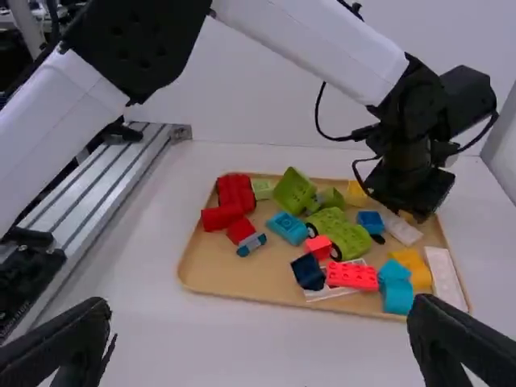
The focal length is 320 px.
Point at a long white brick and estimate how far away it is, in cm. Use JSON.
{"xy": [447, 278], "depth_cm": 41.0}
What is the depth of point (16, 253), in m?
0.405
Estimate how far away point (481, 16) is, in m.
0.509
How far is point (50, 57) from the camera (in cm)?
20.5
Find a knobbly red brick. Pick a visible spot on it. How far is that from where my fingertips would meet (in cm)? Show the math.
Where the fingertips would meet: at (261, 313), depth ≈ 9.5 cm
Knobbly red brick: at (351, 275), depth ≈ 40.2 cm
Forward = object depth - fingertip depth = 40.2 - 9.5 = 30.7 cm
Right of the fingertips ≈ 11.7 cm
Down from the fingertips ≈ 6.5 cm
Total distance = √(forward² + right² + down²) = √(30.7² + 11.7² + 6.5²) = 33.5 cm
